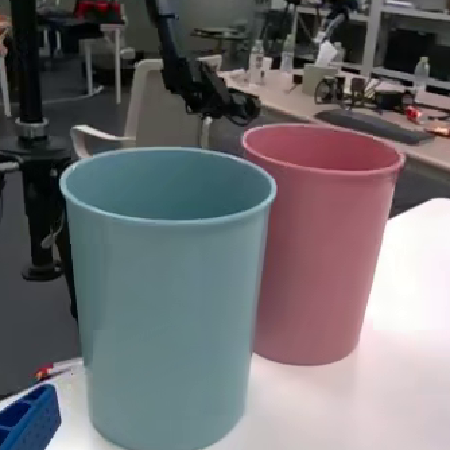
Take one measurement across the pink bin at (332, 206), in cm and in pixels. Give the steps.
Physical size ≈ 26.6 cm
Edge pixels: (323, 127), (323, 364)
Apparent size = 364 − 127 = 237 px
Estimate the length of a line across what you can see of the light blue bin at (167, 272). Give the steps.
Physical size ≈ 13.9 cm
Edge pixels: (77, 301), (256, 301)
Apparent size = 256 − 77 = 179 px
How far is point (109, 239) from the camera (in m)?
0.35
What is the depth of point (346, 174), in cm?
46.3
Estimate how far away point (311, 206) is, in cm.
47.8
